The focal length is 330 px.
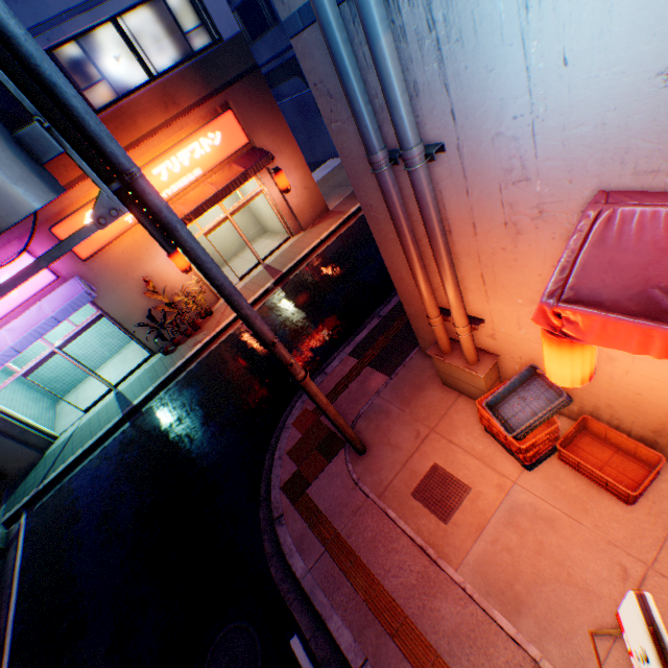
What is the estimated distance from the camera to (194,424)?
30.9ft

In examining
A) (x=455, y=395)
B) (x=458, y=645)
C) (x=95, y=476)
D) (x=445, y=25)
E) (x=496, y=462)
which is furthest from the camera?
(x=95, y=476)

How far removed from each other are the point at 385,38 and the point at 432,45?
41cm

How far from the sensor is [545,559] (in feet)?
13.7

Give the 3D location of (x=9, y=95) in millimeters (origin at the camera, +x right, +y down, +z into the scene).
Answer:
(-8778, -6460, 9047)

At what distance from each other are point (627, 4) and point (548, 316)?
189 centimetres

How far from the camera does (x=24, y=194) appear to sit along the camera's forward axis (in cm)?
238

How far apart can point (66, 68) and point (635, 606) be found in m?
15.5

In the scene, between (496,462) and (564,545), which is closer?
(564,545)

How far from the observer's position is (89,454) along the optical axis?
10.7 metres

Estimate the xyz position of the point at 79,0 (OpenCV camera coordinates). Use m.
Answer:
(-6.73, -8.83, 8.84)

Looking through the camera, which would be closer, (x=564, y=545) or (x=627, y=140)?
(x=627, y=140)

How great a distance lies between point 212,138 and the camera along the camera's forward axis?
462 inches

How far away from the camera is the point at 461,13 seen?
2.47m

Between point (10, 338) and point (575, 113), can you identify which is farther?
point (10, 338)

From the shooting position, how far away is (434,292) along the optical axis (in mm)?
5266

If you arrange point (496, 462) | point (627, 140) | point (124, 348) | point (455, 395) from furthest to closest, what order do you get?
point (124, 348)
point (455, 395)
point (496, 462)
point (627, 140)

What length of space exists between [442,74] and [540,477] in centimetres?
511

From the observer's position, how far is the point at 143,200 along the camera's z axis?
10.0ft

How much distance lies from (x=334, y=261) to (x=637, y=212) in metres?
10.3

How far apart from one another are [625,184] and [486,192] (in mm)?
1122

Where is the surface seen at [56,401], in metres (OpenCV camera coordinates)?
(-11.70, 2.84, 14.10)

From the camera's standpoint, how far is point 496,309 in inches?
178
